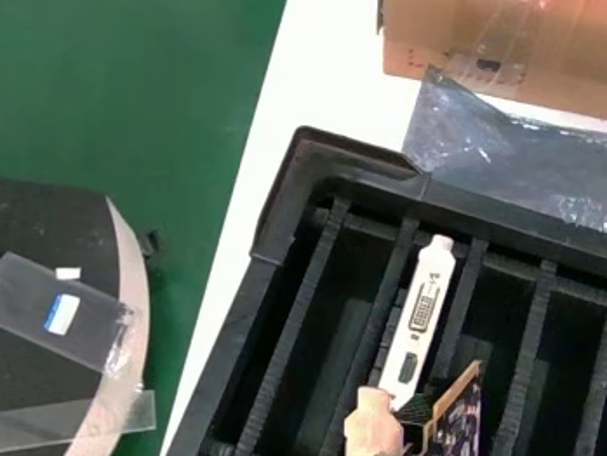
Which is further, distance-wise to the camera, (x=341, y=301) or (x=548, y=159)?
(x=548, y=159)

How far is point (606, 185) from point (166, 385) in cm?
91.1

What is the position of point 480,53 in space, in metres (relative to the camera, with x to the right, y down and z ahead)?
(0.135, -0.132, 0.514)

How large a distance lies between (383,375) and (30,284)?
79.0cm

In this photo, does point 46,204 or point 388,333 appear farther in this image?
point 46,204

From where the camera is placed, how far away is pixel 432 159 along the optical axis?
51.3 cm

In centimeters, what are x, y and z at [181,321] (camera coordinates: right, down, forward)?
(-22.1, 17.1, 125.7)

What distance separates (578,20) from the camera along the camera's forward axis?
456mm

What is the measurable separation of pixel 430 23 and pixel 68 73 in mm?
1171

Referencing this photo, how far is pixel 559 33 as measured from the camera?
47.3cm

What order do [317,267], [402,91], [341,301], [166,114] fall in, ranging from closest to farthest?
1. [317,267]
2. [341,301]
3. [402,91]
4. [166,114]

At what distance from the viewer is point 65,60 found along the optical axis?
1511 millimetres

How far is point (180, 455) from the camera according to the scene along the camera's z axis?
313 millimetres

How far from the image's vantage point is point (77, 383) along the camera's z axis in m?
0.94

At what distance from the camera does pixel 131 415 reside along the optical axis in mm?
905

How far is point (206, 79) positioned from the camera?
1.47 meters

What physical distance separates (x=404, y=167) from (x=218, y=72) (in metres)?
1.18
